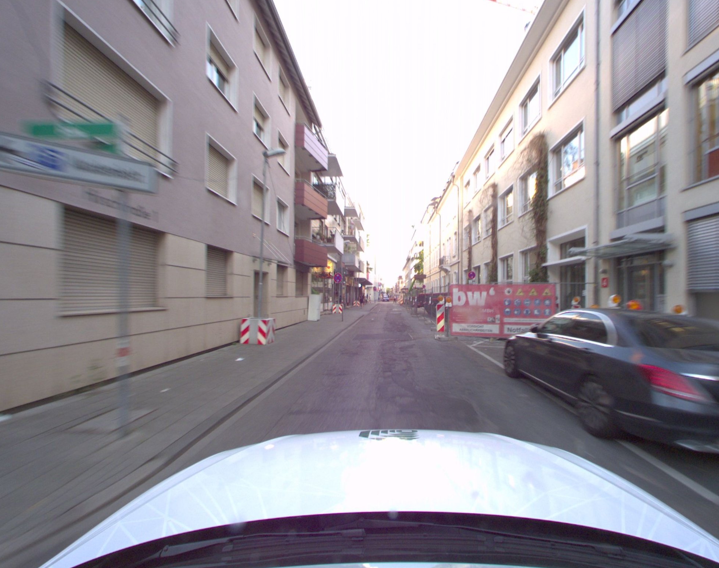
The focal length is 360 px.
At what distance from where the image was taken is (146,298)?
7.52 metres

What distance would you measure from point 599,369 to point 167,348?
777 centimetres

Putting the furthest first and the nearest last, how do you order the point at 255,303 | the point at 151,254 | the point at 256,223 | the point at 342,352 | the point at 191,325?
the point at 255,303 > the point at 256,223 > the point at 342,352 > the point at 191,325 > the point at 151,254

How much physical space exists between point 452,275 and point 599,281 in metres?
26.9

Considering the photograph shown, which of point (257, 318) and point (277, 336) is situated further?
point (277, 336)

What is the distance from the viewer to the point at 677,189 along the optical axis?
813 centimetres

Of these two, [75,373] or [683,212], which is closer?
[75,373]

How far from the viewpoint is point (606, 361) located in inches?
145

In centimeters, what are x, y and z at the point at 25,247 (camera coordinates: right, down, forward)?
(-424, -45, 489)

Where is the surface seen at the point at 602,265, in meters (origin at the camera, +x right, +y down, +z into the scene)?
(7.89, -0.58, 11.07)

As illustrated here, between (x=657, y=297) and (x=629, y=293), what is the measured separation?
118 centimetres

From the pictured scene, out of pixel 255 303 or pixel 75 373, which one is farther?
pixel 255 303

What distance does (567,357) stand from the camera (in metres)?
4.48

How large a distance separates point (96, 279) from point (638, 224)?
12.9m

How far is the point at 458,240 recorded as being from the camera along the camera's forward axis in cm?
3479

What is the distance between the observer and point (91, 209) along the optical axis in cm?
590

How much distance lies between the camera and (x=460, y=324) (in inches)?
483

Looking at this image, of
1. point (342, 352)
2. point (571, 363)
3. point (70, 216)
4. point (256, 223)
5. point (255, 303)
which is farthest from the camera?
point (255, 303)

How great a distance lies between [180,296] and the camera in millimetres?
8279

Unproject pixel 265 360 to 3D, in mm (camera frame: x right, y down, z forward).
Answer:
(-2232, 1835, 8779)

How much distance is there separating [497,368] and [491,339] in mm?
4800

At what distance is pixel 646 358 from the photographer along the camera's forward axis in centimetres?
330

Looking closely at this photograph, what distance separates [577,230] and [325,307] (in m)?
20.9
